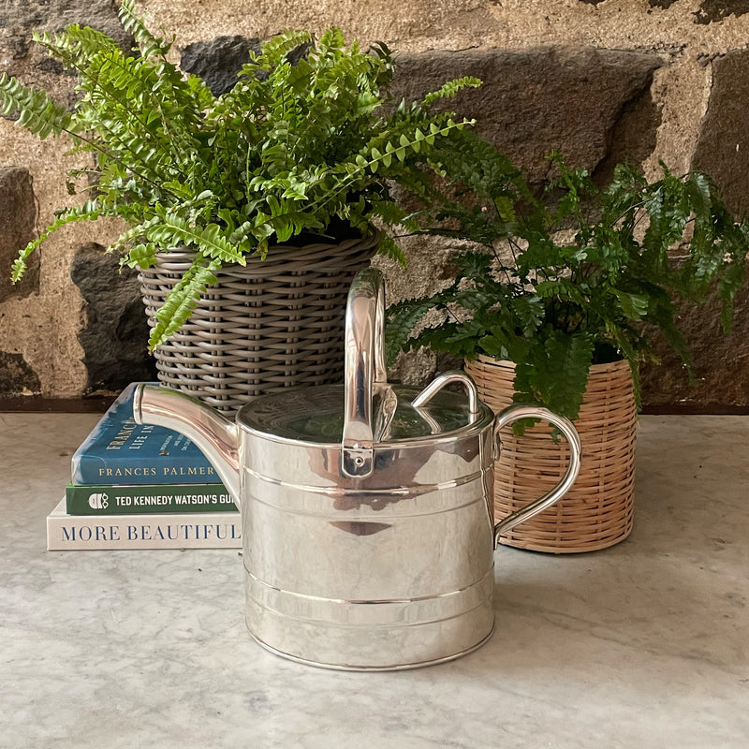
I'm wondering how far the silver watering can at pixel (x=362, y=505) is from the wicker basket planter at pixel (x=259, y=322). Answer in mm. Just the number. 274
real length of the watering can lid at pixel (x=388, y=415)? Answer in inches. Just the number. 7.0
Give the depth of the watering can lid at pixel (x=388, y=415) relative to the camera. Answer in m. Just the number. 0.997
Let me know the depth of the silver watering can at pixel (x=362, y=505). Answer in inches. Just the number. 38.4
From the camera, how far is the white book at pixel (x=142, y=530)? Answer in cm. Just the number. 117.6
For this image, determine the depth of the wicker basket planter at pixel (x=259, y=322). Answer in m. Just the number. 1.199
